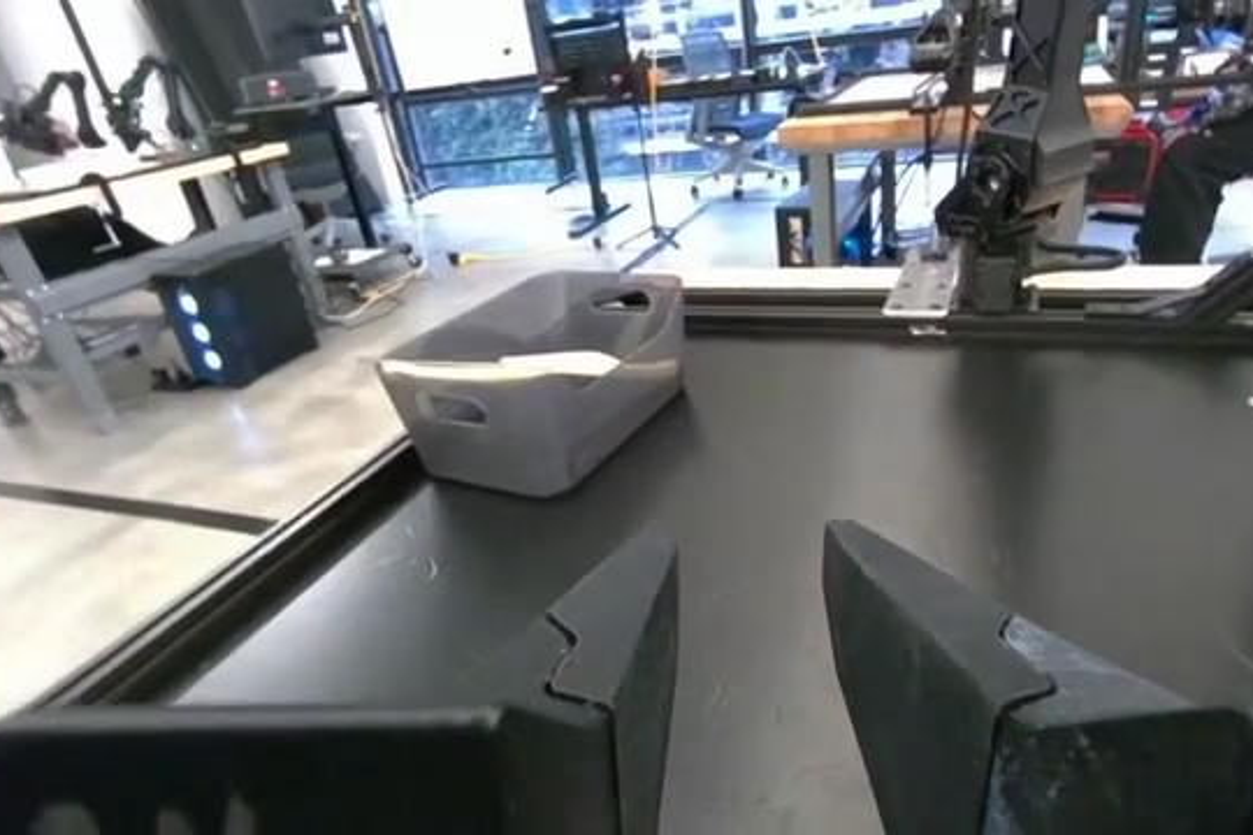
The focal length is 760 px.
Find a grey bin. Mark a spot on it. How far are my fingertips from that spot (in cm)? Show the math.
Where the fingertips would meet: at (752, 556), depth ≈ 11.0 cm
Grey bin: at (513, 437), depth ≈ 44.9 cm
Forward = object depth - fingertip depth = 44.9 - 11.0 = 33.9 cm
Right of the fingertips ≈ -11.1 cm
Down from the fingertips ≈ -1.2 cm
Straight-line distance = √(forward² + right² + down²) = √(33.9² + (-11.1)² + (-1.2)²) = 35.7 cm
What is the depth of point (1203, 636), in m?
0.302
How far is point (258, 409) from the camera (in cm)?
285.0
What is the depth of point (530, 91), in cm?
446.0
